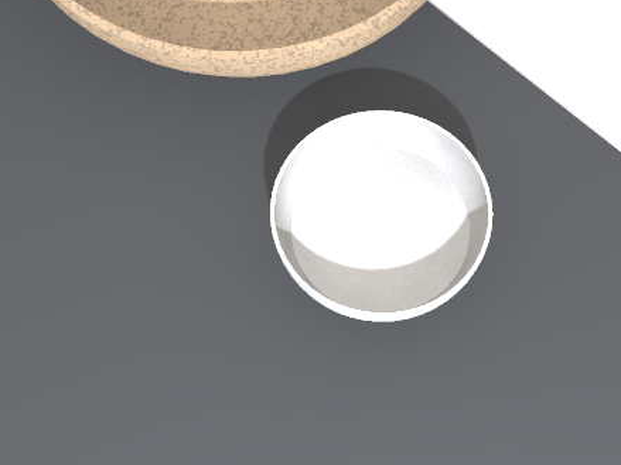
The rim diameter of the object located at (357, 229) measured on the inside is 57 millimeters.
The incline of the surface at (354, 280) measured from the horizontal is 0°.
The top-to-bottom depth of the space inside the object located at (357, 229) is 13 millimeters.
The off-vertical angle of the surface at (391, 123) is 8°.
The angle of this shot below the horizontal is 69°.
